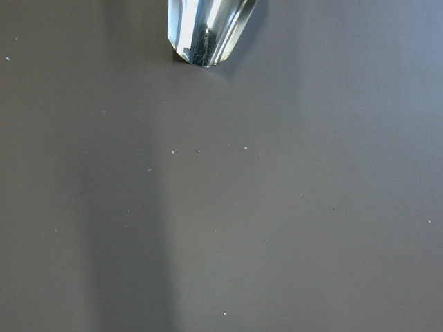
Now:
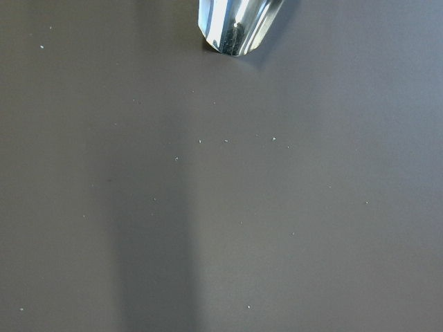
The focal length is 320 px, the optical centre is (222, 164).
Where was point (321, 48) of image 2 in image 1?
[289, 59]
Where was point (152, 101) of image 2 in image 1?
[123, 112]
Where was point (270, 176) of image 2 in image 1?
[243, 185]
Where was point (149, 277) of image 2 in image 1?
[125, 289]
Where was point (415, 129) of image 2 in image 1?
[380, 136]
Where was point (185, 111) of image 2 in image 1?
[157, 122]
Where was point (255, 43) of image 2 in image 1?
[225, 55]
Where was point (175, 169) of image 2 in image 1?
[148, 180]
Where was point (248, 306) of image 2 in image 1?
[224, 313]
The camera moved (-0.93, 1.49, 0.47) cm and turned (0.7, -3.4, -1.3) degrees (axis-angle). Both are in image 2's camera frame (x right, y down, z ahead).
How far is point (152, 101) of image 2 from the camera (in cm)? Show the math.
In image 1: (123, 112)
Lens distortion: small
With the camera's turn undone = (123, 112) rotated by (-0.7, 3.4, 1.3) degrees = (145, 115)
Parallax in y = 115 - 101 = 14 px
Pixels from centre = 115 - 164 = -49 px
Depth = (focal length * move down - pixels from centre * move ahead) / parallax = (320 * 1.49 - (-49) * 0.47) / 14 = (476.8 - (-23.03)) / 14 = 499.83 / 14 = 35.7 cm
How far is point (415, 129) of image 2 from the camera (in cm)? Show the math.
In image 1: (380, 136)
Lens distortion: small
With the camera's turn undone = (380, 136) rotated by (-0.7, 3.4, 1.3) degrees = (405, 143)
Parallax in y = 143 - 129 = 14 px
Pixels from centre = 143 - 164 = -21 px
Depth = (focal length * move down - pixels from centre * move ahead) / parallax = (320 * 1.49 - (-21) * 0.47) / 14 = (476.8 - (-9.87)) / 14 = 486.67 / 14 = 34.8 cm
